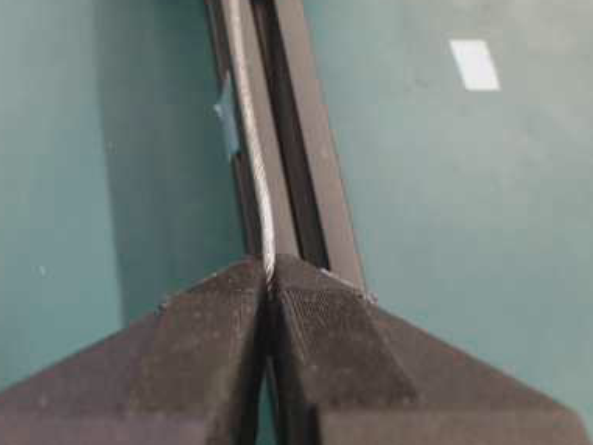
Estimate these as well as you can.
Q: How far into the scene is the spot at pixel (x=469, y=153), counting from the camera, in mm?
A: about 272 mm
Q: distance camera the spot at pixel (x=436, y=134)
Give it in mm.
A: about 273 mm
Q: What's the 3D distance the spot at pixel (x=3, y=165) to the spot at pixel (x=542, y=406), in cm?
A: about 18 cm
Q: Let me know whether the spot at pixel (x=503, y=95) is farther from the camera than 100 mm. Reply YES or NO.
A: YES
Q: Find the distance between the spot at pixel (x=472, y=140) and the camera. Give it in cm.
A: about 27 cm
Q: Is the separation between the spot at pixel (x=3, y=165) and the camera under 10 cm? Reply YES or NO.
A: NO
